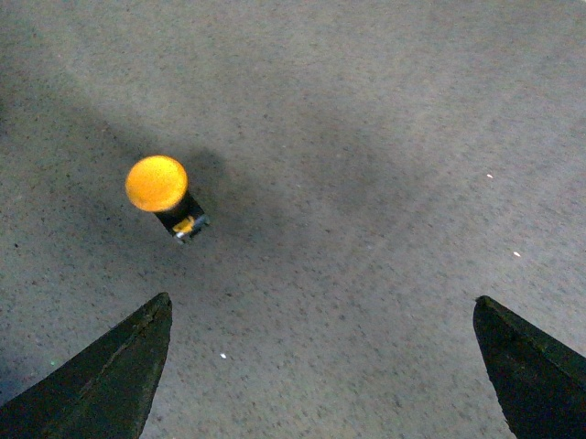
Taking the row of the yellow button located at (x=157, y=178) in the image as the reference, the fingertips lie below it.
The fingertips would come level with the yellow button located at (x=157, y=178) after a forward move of 5.1 in.
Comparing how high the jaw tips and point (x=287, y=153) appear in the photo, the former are lower.
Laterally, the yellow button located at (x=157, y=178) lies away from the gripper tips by 3.6 in left.
